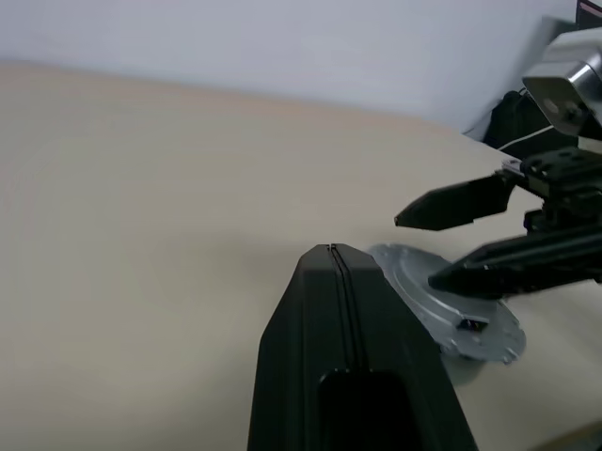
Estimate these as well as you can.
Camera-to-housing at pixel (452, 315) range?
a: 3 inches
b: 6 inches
b
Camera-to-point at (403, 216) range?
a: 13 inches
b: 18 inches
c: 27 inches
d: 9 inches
d
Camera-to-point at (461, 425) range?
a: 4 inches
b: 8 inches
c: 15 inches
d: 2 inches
d
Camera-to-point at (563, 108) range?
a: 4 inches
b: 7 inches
b
